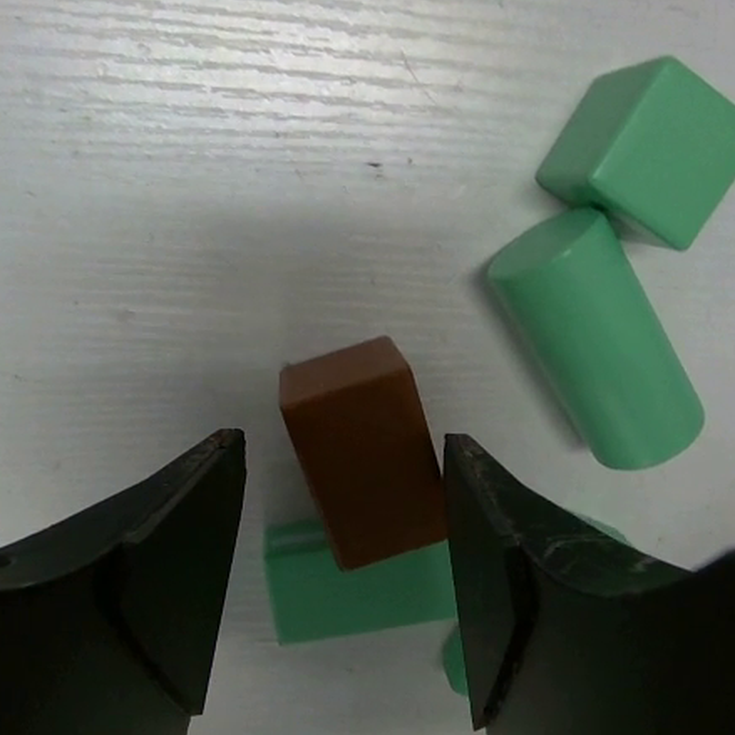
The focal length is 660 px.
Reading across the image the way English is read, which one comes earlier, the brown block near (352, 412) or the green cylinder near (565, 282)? The brown block
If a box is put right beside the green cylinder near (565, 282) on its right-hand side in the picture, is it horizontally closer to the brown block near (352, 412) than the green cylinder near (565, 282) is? No
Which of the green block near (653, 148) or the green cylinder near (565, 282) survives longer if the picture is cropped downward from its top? The green cylinder
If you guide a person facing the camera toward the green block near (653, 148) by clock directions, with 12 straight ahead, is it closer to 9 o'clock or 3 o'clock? 9 o'clock
